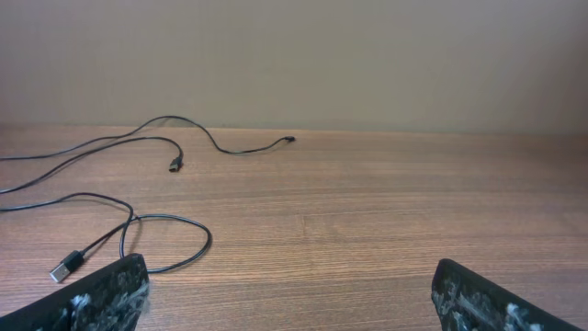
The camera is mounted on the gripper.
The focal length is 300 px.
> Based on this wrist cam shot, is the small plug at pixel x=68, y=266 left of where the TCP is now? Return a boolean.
True
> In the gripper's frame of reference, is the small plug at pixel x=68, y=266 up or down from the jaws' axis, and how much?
Move 14.1 centimetres down.
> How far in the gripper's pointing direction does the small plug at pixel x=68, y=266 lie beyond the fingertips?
Around 14.3 centimetres to go.
